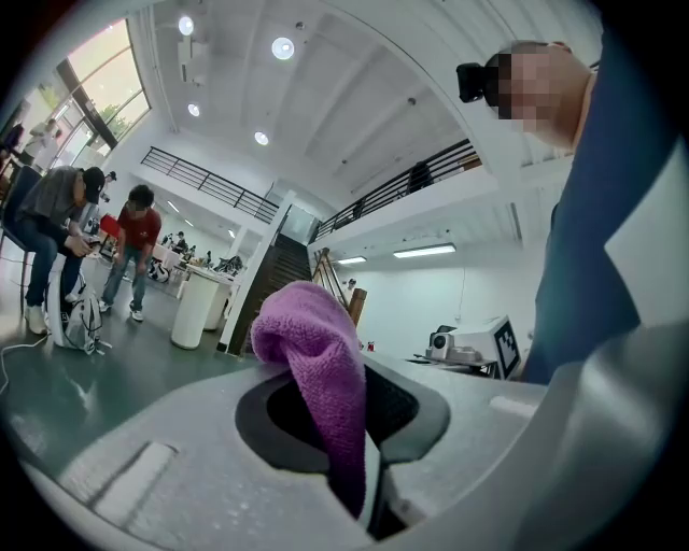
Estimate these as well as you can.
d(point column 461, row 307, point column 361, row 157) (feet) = 18
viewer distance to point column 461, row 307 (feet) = 7
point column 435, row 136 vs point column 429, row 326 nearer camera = point column 429, row 326
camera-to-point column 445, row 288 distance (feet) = 8
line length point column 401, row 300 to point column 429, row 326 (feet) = 3
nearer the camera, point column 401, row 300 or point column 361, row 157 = point column 401, row 300
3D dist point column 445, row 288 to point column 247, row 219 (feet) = 20
